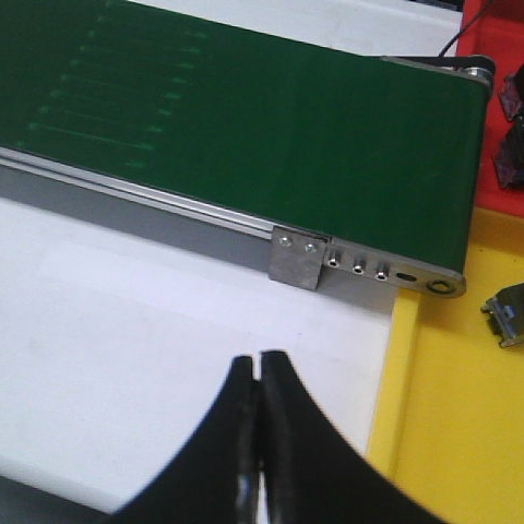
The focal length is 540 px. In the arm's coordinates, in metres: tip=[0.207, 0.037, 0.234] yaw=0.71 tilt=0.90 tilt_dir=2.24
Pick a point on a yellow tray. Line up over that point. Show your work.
Yellow tray: pixel (490, 433)
Where the gripper would land: (254, 507)
Error right in the image ~ 0.142 m
Error up in the image ~ 0.038 m
Image right, in the arm's axes = (cos(yaw), sin(yaw)) = (cos(0.71), sin(0.71)) = (0.758, 0.652)
Image up, in the arm's axes = (-sin(yaw), cos(yaw)) = (-0.652, 0.758)
Move = error right * image right + error up * image up = 0.142 * (0.758, 0.652) + 0.038 * (-0.652, 0.758) = (0.083, 0.121) m
Target = tip + move = (0.207, 0.037) + (0.083, 0.121) = (0.290, 0.158) m
Distance to move = sqrt(0.083**2 + 0.121**2) = 0.147 m
Lined up already (within 0.02 m)? 0.147 >= 0.02, so no
